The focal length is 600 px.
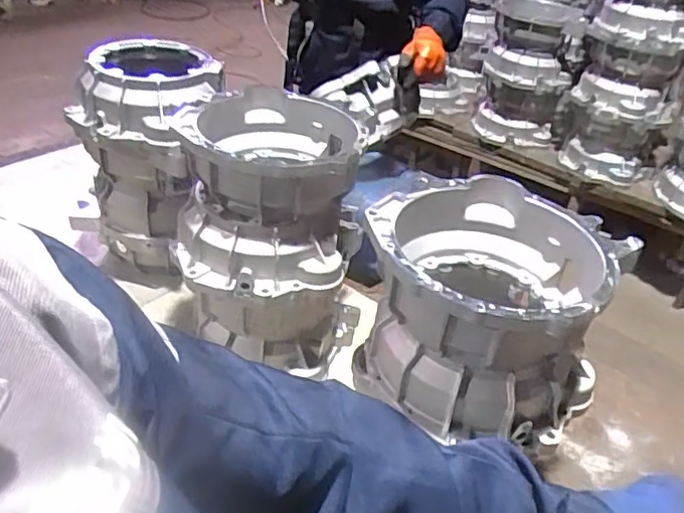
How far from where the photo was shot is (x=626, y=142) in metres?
2.075

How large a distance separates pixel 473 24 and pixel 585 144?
770mm

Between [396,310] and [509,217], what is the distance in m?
0.271

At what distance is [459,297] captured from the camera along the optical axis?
0.714 m

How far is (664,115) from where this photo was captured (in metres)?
2.137

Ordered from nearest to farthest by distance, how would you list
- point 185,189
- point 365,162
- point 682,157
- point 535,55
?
point 185,189, point 365,162, point 682,157, point 535,55

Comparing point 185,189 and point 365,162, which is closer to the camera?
point 185,189

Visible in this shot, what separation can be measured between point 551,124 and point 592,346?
115.2 centimetres

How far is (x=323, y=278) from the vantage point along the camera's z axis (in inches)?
42.03

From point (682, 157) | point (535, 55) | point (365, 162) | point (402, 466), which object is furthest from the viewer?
point (535, 55)

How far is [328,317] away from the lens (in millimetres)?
1270

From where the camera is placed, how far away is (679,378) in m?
1.345

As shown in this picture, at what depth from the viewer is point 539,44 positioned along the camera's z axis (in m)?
2.146

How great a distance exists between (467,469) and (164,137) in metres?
0.954

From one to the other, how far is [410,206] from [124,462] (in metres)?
0.810

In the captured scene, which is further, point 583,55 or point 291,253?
point 583,55

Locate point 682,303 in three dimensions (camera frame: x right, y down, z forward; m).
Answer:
(1.269, 0.174, 2.245)

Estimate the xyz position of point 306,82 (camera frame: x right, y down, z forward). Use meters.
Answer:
(-0.103, -0.501, 1.746)

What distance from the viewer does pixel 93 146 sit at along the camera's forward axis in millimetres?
1240

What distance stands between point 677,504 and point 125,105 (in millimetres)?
1102

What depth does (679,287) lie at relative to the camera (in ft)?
7.298

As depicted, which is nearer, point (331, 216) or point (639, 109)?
point (331, 216)

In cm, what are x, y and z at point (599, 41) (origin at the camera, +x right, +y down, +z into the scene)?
(85.4, -71.4, 200.6)
